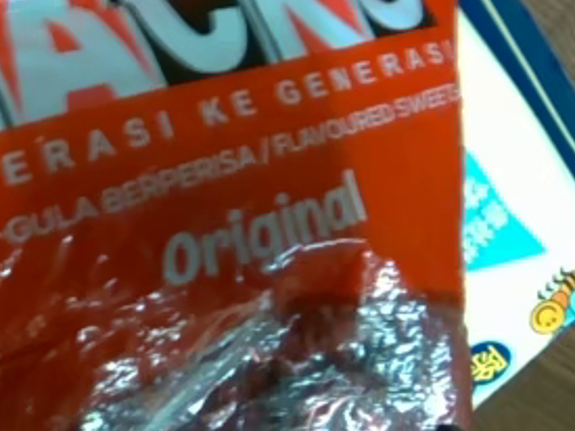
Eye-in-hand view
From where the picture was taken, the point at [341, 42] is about 9.8cm away.
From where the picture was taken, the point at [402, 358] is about 10.9cm away.
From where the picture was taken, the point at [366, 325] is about 10.4cm away.
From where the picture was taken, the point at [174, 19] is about 8.4cm away.
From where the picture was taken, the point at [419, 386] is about 11.2cm away.
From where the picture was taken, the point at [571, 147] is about 15.7cm away.
